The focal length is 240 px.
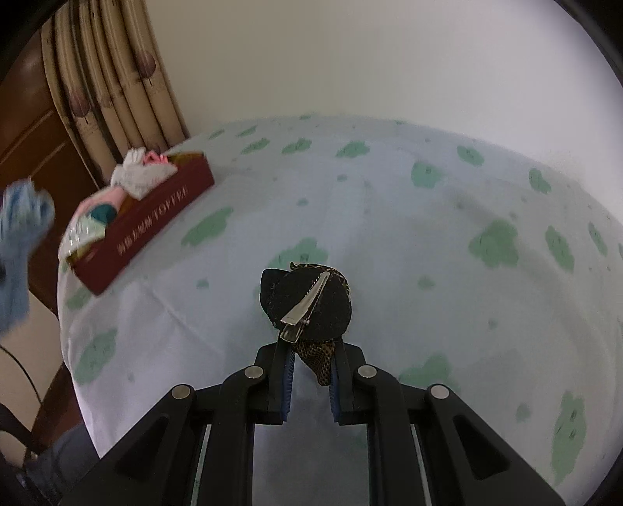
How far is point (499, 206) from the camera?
0.198 metres

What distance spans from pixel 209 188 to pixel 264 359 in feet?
0.954

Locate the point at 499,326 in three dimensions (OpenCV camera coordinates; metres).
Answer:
(0.126, 0.042, 0.119)

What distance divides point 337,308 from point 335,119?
452mm

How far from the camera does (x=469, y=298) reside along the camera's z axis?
5.44 inches

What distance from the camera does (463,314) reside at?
0.132 metres

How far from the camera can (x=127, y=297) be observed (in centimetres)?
18.5

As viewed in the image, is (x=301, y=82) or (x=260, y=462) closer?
(x=260, y=462)

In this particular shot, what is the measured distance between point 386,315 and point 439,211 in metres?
0.128

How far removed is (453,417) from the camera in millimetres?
53

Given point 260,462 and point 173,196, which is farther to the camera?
point 173,196

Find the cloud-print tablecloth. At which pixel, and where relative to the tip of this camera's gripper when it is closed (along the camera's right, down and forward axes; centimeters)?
(428, 234), offset (9.9, -6.2, 5.5)

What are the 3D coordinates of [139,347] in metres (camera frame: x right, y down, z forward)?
(-0.135, 0.066, 0.147)

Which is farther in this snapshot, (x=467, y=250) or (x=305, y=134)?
(x=305, y=134)

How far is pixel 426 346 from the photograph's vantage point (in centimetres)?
12.4

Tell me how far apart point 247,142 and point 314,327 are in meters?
0.441

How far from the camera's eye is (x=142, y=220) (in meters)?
0.227

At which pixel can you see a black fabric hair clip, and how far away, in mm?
[312,302], 104 mm

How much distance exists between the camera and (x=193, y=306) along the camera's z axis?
16.9cm
